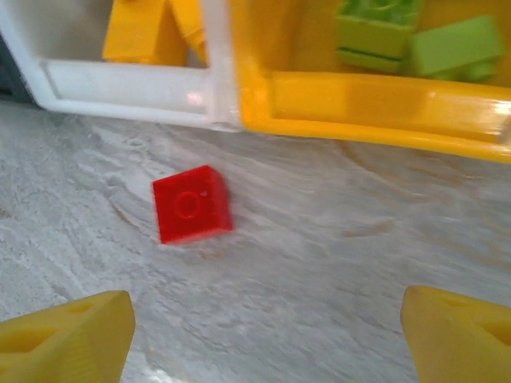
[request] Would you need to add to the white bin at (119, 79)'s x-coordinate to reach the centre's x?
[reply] yes
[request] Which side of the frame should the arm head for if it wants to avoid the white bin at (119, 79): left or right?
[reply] right
